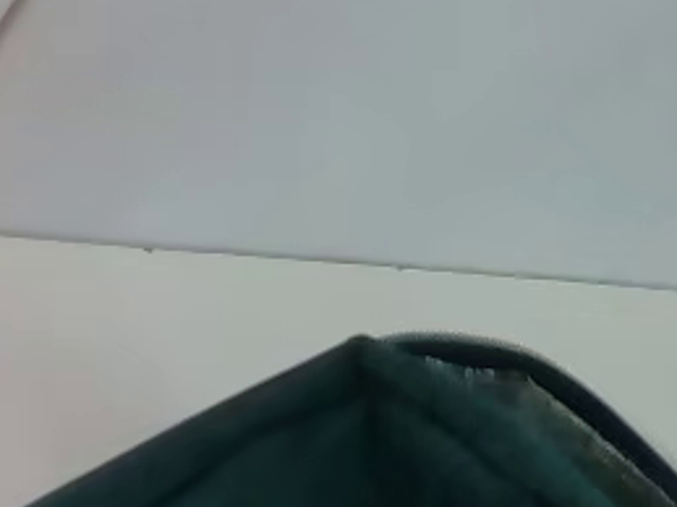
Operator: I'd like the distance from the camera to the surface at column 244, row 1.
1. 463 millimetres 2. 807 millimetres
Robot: 1.
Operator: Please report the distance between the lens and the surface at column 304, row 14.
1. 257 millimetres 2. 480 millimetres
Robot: 2.
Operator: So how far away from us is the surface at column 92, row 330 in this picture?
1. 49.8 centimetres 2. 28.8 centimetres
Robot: 1.
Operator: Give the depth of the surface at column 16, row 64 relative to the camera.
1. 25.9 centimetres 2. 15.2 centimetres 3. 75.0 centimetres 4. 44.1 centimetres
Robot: 4.
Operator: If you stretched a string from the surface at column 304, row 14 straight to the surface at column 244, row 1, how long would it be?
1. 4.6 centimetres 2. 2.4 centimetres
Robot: 2.
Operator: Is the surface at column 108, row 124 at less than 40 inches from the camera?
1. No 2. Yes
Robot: 2.
